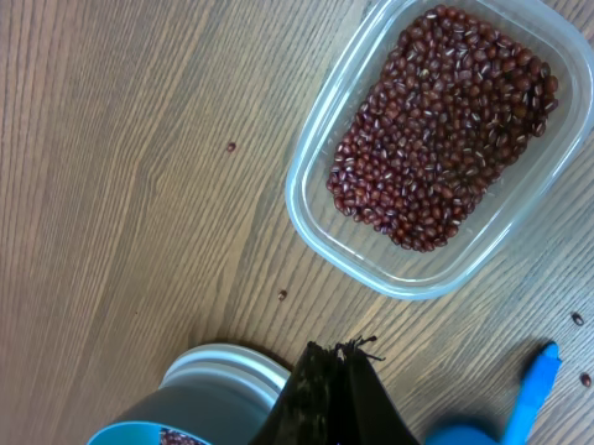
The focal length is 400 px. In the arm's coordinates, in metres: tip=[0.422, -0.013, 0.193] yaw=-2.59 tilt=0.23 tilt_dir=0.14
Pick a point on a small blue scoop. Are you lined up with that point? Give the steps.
Small blue scoop: pixel (526, 413)
Spot straight below the gripper: (402, 186)
Gap right in the image: about 0.101 m
Gap up in the image: about -0.172 m
Image right, in the arm's axes = (cos(yaw), sin(yaw)) = (cos(-2.59), sin(-2.59)) = (-0.852, -0.524)
Image up, in the arm's axes = (-sin(yaw), cos(yaw)) = (0.524, -0.852)
Move = gap right * image right + gap up * image up = 0.101 * (-0.852, -0.524) + (-0.172) * (0.524, -0.852) = (-0.176, 0.094) m
New position = tip + move = (0.422, -0.013) + (-0.176, 0.094) = (0.246, 0.081) m
Length of the move = sqrt((-0.176)^2 + 0.094^2) = 0.200 m
Lined up (within 0.02 m)? 0.200 >= 0.02, so no
